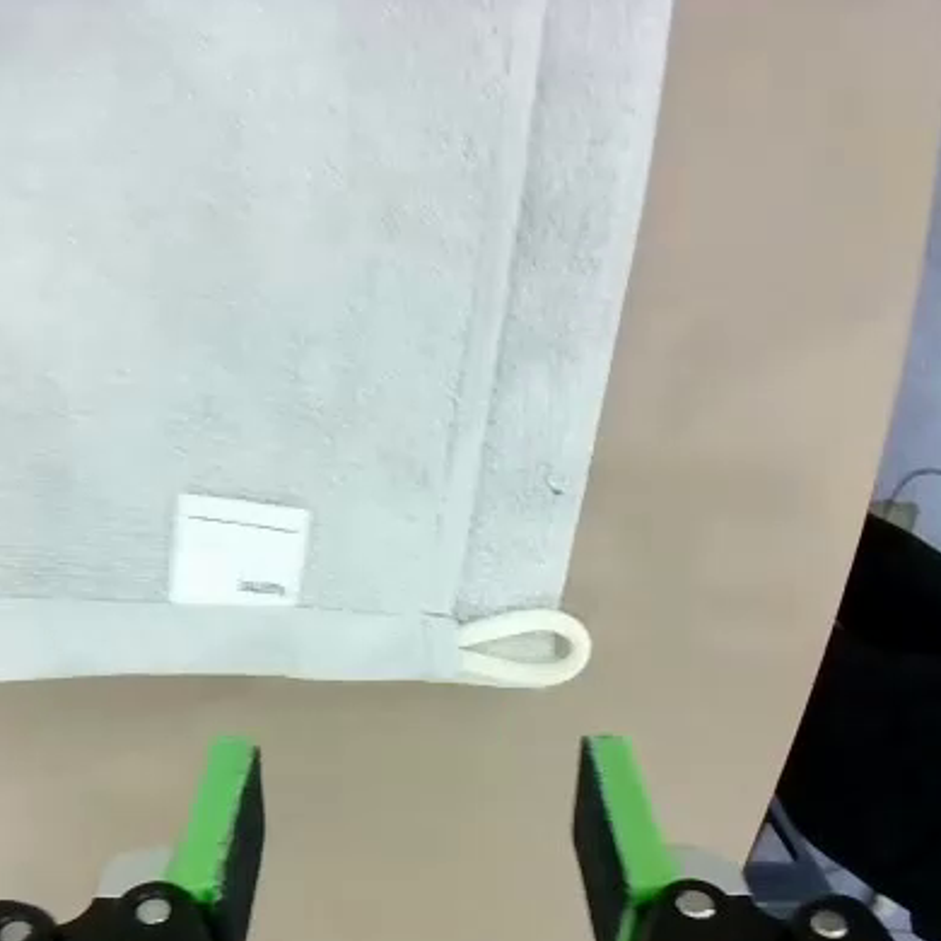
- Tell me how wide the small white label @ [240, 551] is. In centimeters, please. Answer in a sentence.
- The real width of the small white label @ [240, 551] is roughly 3.2 centimeters.
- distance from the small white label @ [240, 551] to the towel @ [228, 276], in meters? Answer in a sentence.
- As the crow flies, the small white label @ [240, 551] to the towel @ [228, 276] is 0.068 meters.
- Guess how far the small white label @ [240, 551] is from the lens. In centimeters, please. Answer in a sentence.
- From the lens, the small white label @ [240, 551] is about 21.7 centimeters away.
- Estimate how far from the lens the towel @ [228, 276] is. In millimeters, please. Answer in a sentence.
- From the lens, the towel @ [228, 276] is about 195 millimeters away.
